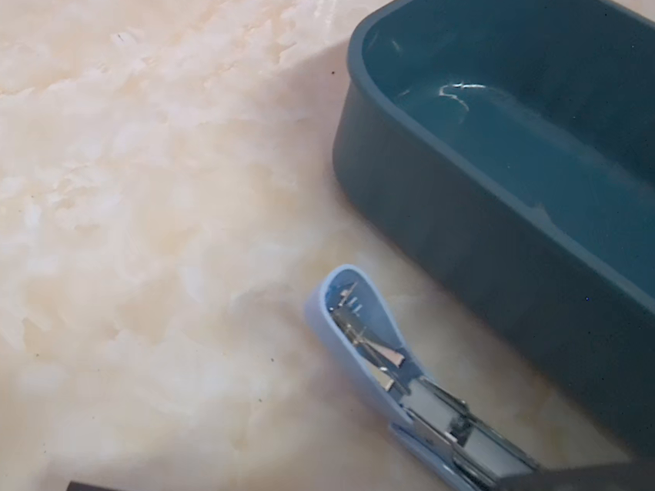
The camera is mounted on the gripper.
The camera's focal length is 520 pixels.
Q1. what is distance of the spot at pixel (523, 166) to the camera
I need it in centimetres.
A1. roughly 33.1 cm

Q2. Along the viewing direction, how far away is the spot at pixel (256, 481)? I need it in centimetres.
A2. roughly 18.6 cm

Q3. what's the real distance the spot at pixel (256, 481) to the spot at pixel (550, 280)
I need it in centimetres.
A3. roughly 12.9 cm

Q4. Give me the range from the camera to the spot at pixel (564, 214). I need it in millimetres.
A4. roughly 316 mm

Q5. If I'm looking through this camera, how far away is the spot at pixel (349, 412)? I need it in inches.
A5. roughly 8.5 in

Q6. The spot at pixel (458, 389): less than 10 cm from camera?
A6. no

